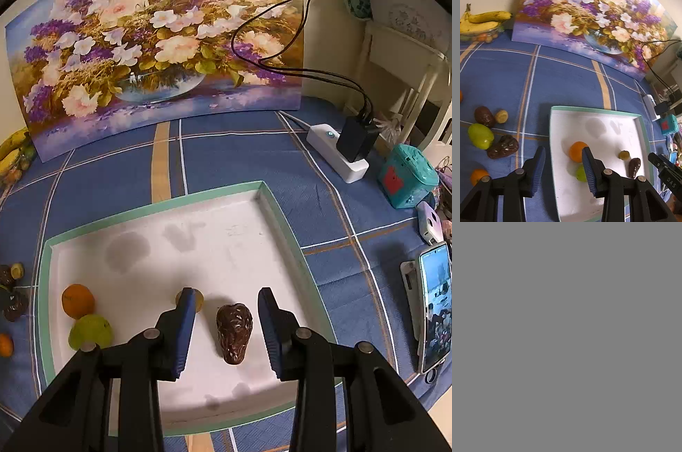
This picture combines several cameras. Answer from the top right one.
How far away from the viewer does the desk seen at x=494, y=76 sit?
21.8 cm
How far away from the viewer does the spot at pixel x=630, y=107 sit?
36.0 cm
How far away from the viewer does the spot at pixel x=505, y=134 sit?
18.2 cm
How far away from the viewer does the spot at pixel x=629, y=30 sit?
31.0 cm
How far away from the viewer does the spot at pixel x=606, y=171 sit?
7.2 cm
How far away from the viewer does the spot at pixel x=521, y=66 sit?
26.0 cm
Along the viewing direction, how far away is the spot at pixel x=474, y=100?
17.7 cm
